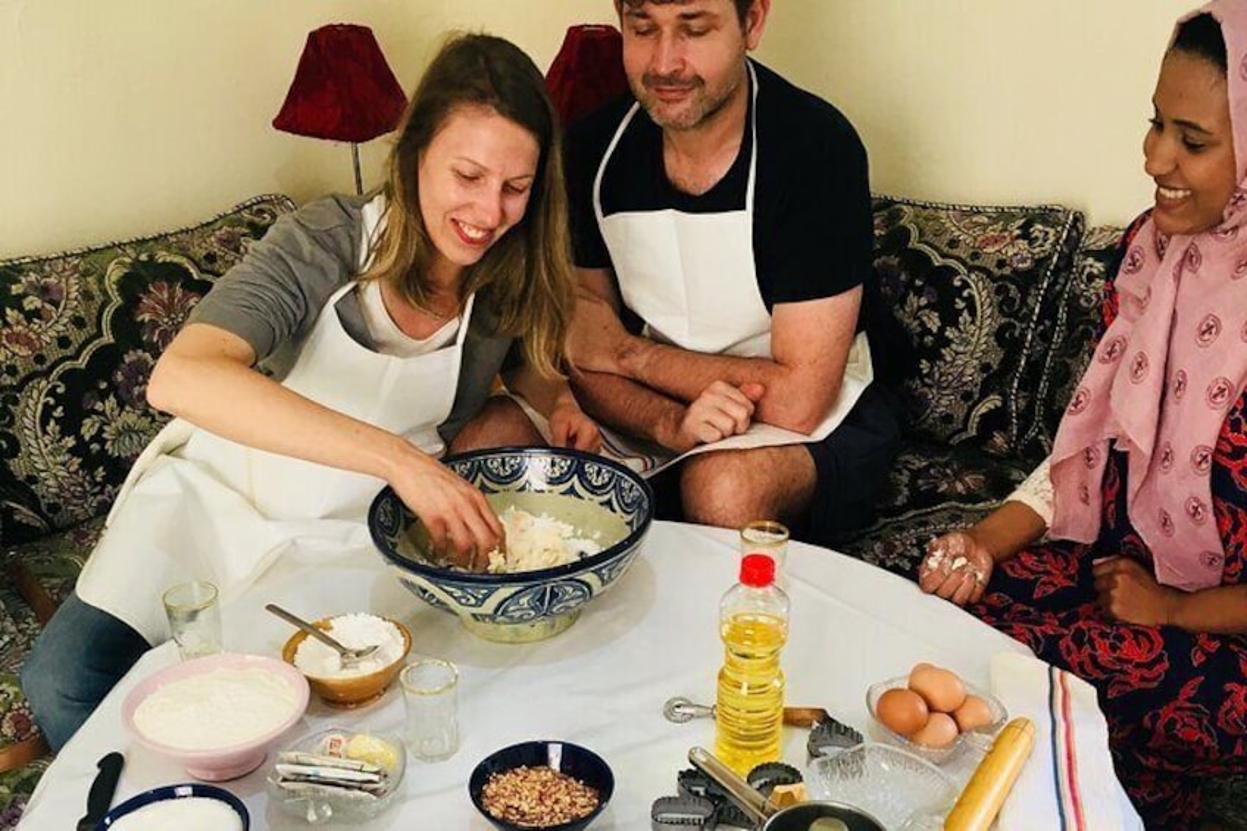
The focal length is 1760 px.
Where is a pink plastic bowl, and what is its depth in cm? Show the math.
Location: (218, 755)
Opposite edges: (128, 731), (306, 702)
Span in the image = √((306 - 128)² + (731 - 702)²) = 180 px
Real span ≈ 19.0 cm
Depth = focal length · real span / span in the image = 1760 · 19.0 / 180 = 185.8 cm
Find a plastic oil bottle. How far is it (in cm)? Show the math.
Location: (750, 669)
Opposite edges: (744, 772), (759, 555)
Span in the image = √((759 - 744)² + (772 - 555)²) = 218 px
Real span ≈ 23.3 cm
Depth = focal length · real span / span in the image = 1760 · 23.3 / 218 = 188.1 cm
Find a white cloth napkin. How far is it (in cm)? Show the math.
Location: (1056, 750)
Opposite edges: (1031, 658), (1078, 830)
Span in the image = √((1078 - 1031)² + (830 - 658)²) = 178 px
Real span ≈ 18.9 cm
Depth = focal length · real span / span in the image = 1760 · 18.9 / 178 = 186.9 cm
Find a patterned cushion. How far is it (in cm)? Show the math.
Location: (972, 312)
Opposite edges: (972, 206), (972, 444)
Span in the image = 444 - 206 = 238 px
Real span ≈ 43.9 cm
Depth = focal length · real span / span in the image = 1760 · 43.9 / 238 = 324.6 cm
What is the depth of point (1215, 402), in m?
2.370
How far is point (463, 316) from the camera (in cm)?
258.3
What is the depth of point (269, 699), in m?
1.923
